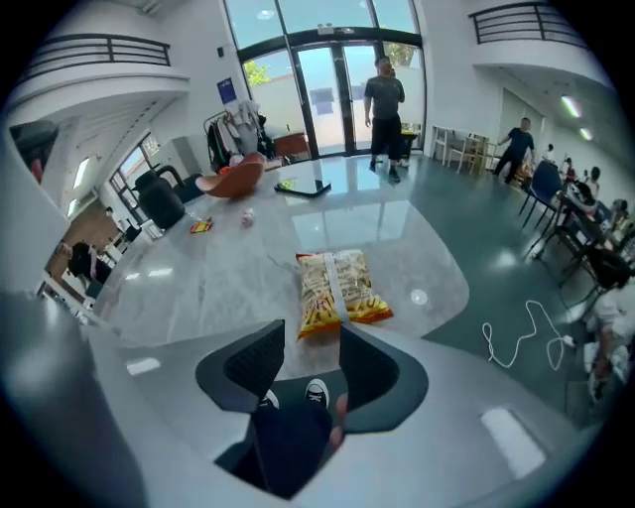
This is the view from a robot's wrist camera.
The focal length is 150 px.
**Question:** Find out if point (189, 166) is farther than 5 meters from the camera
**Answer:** No

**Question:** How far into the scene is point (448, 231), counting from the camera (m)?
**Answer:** 1.11 meters

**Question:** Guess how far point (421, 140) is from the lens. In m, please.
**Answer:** 2.42 meters

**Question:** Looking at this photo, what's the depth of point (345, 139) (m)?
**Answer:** 2.61 meters

